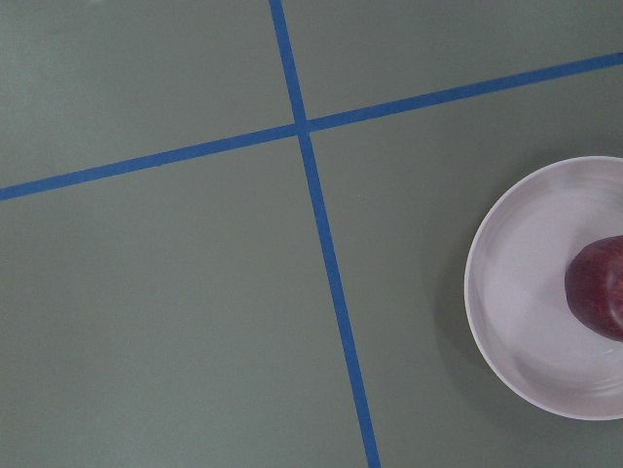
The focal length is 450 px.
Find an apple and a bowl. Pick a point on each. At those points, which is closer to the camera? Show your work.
Apple: pixel (594, 275), depth: about 31.3 cm
Bowl: pixel (561, 366), depth: about 36.0 cm
Comparison: 31.3 < 36.0
Closer to the camera: apple
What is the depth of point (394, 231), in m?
0.372
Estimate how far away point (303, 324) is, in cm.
37.4
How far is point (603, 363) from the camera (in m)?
0.359
